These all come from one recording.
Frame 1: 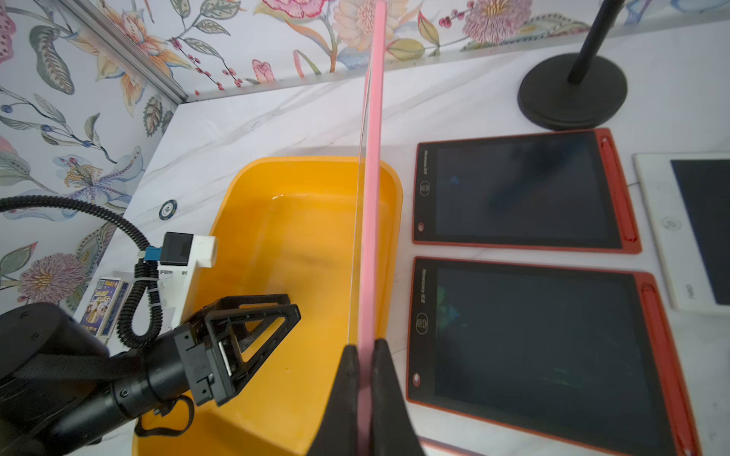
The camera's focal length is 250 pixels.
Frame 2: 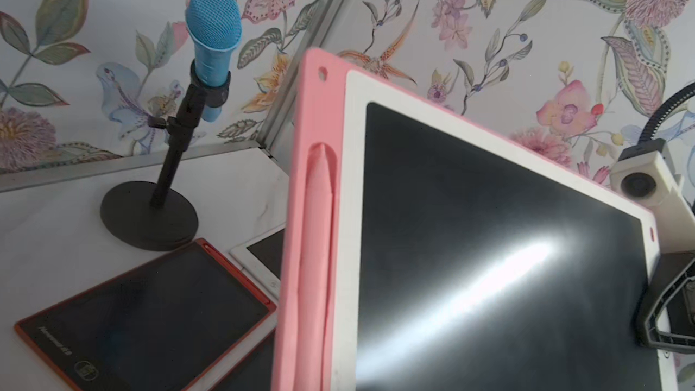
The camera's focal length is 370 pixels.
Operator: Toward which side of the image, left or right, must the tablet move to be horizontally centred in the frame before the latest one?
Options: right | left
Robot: left
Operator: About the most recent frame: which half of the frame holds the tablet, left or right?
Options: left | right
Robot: left
